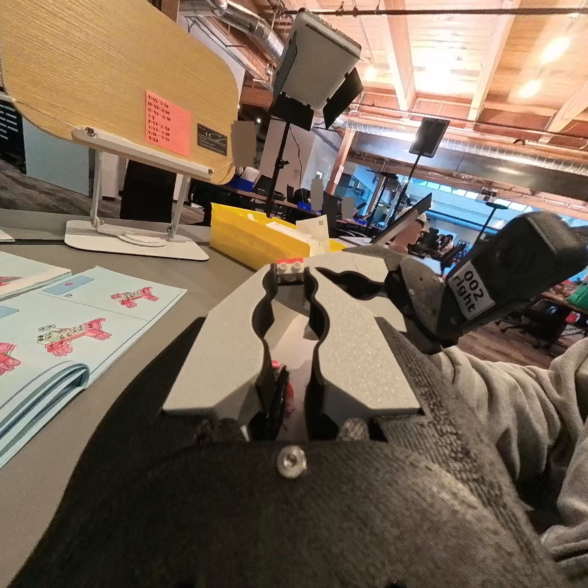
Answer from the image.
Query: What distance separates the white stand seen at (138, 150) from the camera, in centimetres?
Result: About 39.0 centimetres
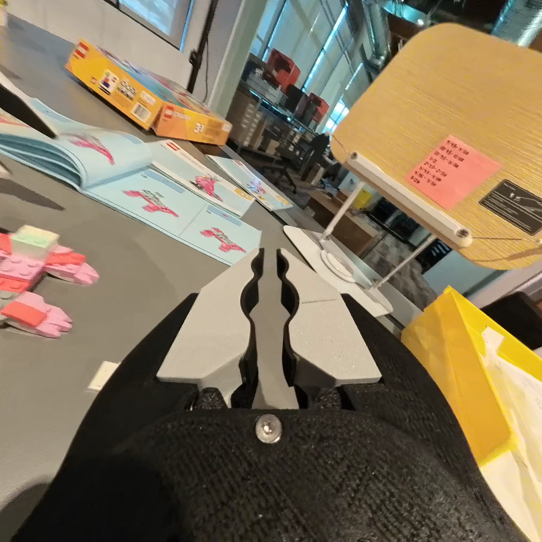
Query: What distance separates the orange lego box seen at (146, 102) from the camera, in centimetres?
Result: About 40.4 centimetres
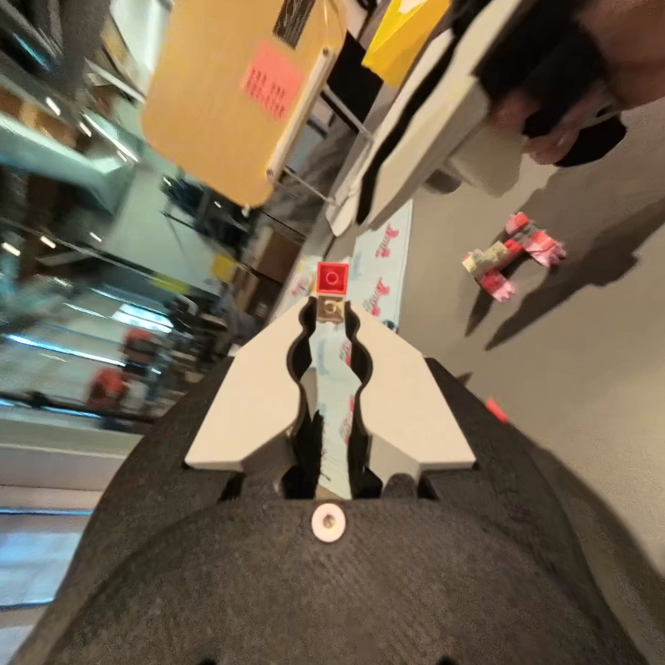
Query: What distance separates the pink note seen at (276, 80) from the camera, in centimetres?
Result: About 45.4 centimetres
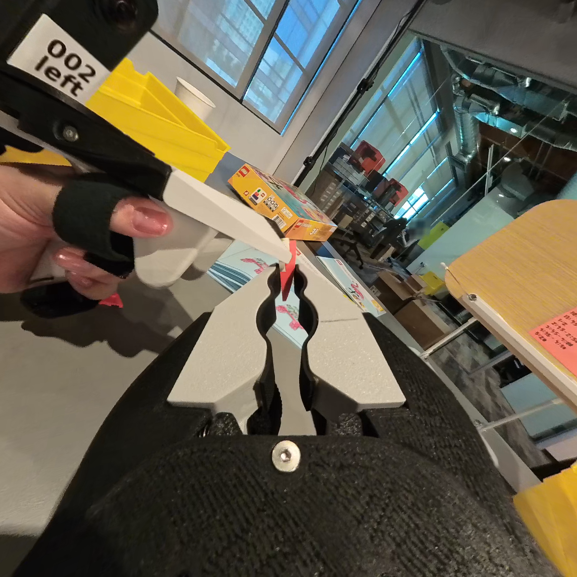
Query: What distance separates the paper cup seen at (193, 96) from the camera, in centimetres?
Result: About 51.9 centimetres
